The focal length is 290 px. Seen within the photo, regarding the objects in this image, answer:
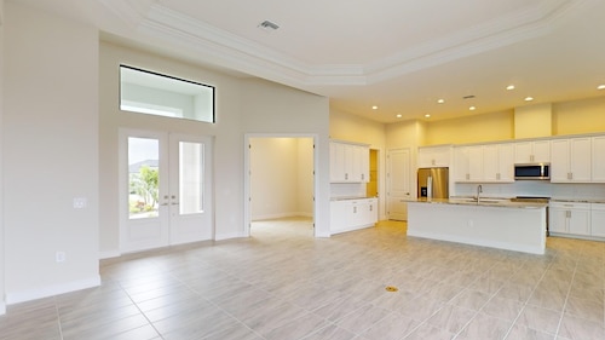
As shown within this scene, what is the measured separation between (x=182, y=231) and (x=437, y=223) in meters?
5.44

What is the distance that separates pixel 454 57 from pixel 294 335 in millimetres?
4510

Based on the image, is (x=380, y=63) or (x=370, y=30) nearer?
(x=370, y=30)

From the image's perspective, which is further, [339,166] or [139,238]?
[339,166]

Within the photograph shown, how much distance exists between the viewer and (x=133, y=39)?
4.29m

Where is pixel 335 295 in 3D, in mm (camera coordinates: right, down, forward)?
(401, 1465, 3287)

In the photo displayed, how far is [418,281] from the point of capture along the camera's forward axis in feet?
12.0

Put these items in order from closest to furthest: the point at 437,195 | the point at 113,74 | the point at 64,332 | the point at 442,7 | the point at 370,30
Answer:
the point at 64,332 < the point at 442,7 < the point at 370,30 < the point at 113,74 < the point at 437,195

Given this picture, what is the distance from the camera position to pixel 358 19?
13.2 ft

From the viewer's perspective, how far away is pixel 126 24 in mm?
3938

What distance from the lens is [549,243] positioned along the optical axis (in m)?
5.56

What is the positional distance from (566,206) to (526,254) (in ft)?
8.59

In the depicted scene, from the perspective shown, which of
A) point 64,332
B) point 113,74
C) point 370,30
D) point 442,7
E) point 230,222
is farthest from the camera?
point 230,222

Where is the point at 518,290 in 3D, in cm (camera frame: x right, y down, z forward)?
(260, 146, 323)

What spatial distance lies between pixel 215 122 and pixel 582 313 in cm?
644

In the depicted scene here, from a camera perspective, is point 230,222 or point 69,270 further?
point 230,222

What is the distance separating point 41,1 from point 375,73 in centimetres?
477

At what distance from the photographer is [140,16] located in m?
3.93

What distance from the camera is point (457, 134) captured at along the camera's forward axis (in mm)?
8624

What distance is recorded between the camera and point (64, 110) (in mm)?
3674

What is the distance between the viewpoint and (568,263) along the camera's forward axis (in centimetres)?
424

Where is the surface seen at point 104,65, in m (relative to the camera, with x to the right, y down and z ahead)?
(-3.27, -1.73, 5.16)

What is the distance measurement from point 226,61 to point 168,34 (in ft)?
2.98
